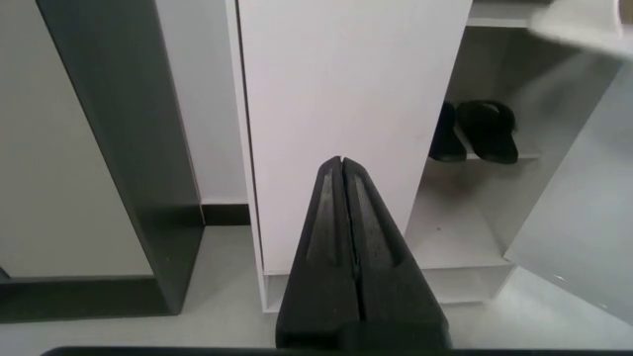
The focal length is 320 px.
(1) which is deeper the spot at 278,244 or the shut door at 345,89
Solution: the spot at 278,244
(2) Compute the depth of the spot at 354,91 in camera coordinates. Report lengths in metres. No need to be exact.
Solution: 0.42 metres
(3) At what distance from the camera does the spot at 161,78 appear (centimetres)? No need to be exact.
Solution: 63 centimetres
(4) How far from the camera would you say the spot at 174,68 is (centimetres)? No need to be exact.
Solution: 68 centimetres
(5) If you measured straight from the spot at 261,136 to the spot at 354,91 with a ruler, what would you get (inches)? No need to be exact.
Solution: 6 inches
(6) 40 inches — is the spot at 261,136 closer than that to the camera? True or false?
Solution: true
